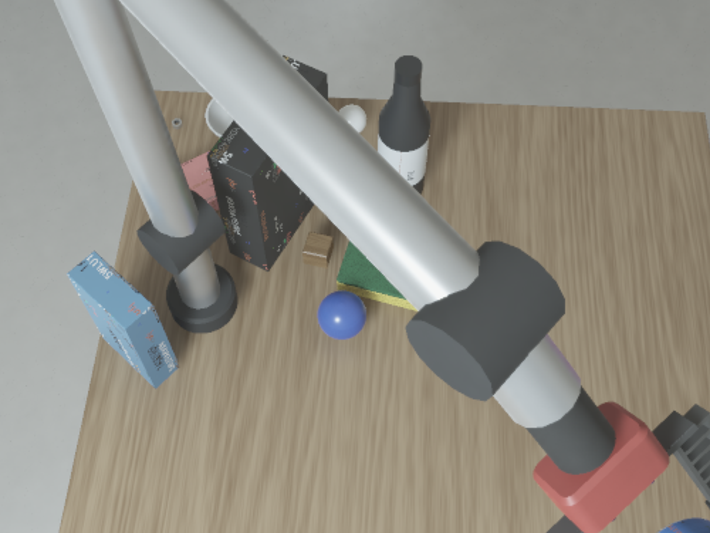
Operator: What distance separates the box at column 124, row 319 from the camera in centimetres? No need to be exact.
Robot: 93 cm.
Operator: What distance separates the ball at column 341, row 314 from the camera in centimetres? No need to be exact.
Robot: 106 cm.
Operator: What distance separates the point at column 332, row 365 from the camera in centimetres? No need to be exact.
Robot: 109 cm.
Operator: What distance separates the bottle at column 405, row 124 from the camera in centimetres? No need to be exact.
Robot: 106 cm.
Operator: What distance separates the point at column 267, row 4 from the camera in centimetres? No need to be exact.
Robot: 260 cm.
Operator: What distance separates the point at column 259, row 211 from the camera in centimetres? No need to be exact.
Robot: 102 cm.
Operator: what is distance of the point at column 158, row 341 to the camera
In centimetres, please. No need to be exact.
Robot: 100 cm.
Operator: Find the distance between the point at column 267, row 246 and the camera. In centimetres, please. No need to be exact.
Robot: 110 cm.
